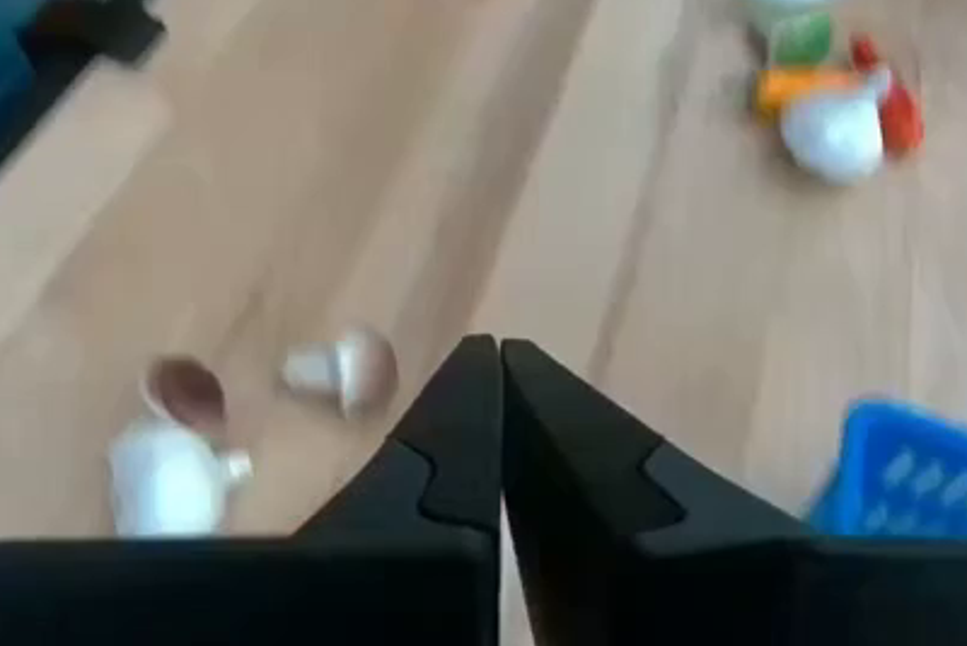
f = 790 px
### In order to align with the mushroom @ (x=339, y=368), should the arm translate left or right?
Going by the photo, left.

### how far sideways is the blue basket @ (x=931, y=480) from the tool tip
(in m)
Should be 0.116 m right.

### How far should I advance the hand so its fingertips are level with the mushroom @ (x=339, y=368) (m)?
Something like 0.104 m.

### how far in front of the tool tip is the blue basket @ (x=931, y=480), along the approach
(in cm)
Looks like 6.8 cm.

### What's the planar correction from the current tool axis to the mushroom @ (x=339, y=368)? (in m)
You'd move 0.036 m left and 0.058 m down.

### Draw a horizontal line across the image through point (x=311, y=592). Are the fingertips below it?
No.

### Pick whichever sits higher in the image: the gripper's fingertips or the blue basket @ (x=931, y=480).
The gripper's fingertips are higher in the image.

